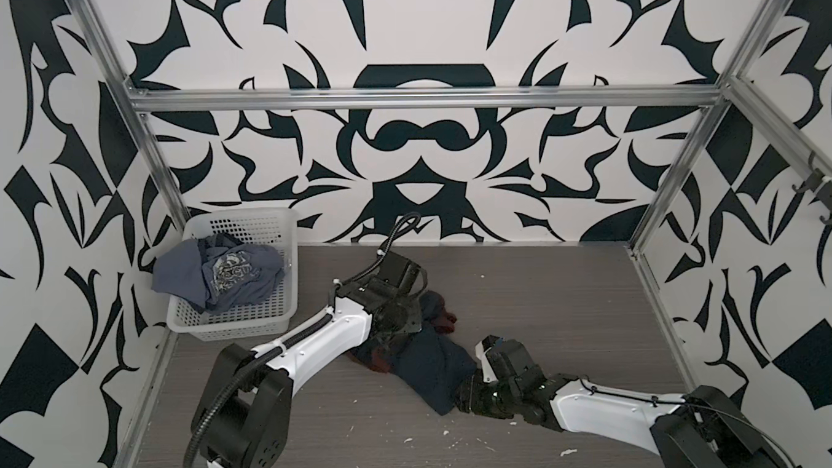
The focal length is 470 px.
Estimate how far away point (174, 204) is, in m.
1.146
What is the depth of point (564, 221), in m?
1.231
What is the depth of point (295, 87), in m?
0.950
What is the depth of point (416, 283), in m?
0.773
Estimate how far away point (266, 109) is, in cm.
98.8
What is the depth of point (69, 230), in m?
0.808
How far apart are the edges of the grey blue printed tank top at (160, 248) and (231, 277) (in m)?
0.168
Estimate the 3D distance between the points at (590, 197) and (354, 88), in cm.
63.7
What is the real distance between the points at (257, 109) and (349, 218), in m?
0.344
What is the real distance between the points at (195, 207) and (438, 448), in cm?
83.8
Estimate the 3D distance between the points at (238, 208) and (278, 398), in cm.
83.0
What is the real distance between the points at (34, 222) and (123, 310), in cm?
27.8
